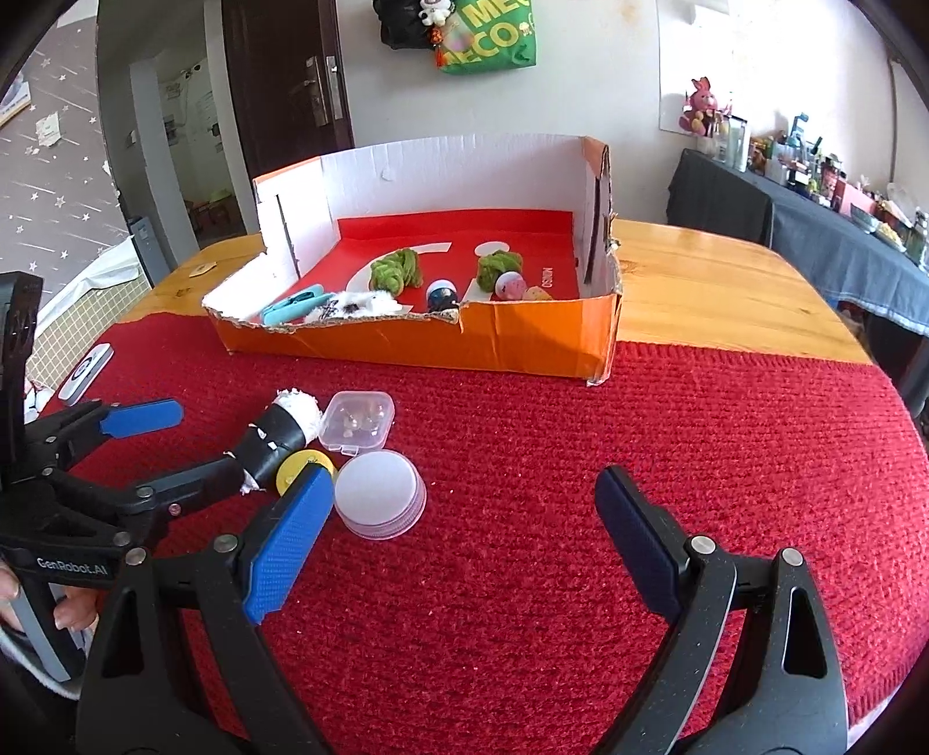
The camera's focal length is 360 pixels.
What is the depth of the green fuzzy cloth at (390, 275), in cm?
27.5
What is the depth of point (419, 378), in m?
0.20
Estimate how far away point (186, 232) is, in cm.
198.3
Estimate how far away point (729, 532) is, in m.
0.11
